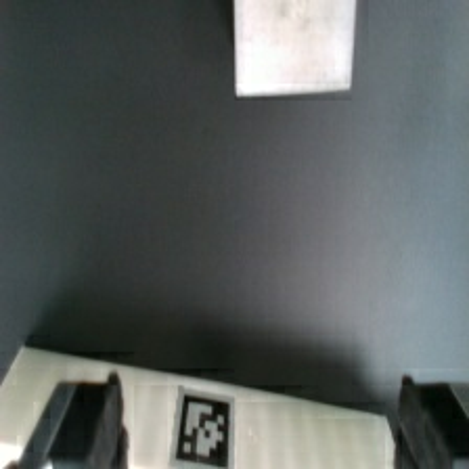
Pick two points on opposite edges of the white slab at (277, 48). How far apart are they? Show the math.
Physical span ≈ 3.0 cm
Endpoints: (235, 48), (352, 48)
Span in pixels = 352 − 235 = 117 px
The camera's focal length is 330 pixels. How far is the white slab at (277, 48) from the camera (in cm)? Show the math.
Depth = focal length × physical span ÷ span in pixels = 330 × 3.0 ÷ 117 = 8.5 cm
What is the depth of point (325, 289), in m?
0.137
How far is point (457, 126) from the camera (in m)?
0.121
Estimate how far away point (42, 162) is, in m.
0.125
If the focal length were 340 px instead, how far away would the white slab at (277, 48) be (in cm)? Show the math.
Depth = focal length × physical span ÷ span in pixels = 340 × 3.0 ÷ 117 = 8.7 cm
